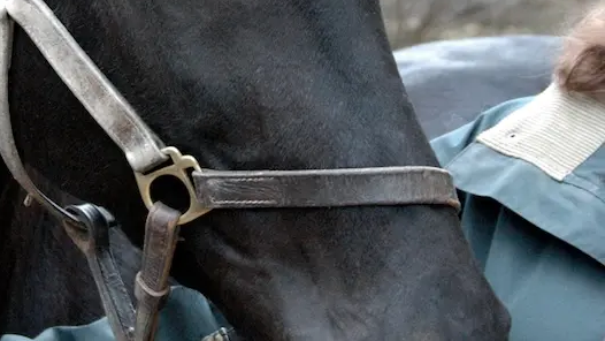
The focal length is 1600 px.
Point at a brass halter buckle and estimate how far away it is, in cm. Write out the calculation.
Pixel: (177, 173)
Edge pixels: (161, 149), (199, 216)
Size in the image = sqrt((199 - 161)^2 + (216 - 149)^2) = 77 px
Real size: about 5.3 cm
Depth = focal length * real size / size in the image = 1600 * 5.3 / 77 = 110.1 cm
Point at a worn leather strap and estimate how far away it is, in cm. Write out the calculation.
Pixel: (326, 187)
Edge pixels: (194, 187), (452, 187)
Size in the image = 452 - 194 = 258 px
Real size: about 17.2 cm
Depth = focal length * real size / size in the image = 1600 * 17.2 / 258 = 106.7 cm
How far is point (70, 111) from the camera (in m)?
1.18
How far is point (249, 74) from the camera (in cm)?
108.4
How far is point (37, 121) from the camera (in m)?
1.20
